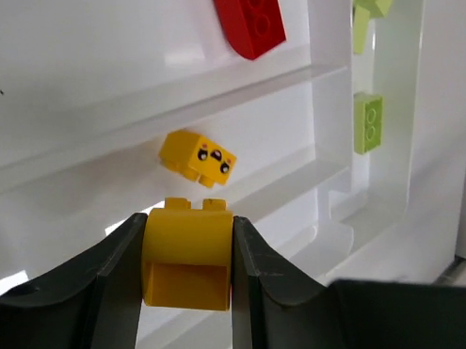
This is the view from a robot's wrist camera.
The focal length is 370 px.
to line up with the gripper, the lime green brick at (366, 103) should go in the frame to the left.
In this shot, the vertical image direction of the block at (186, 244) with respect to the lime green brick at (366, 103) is down.
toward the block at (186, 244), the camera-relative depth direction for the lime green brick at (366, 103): closer
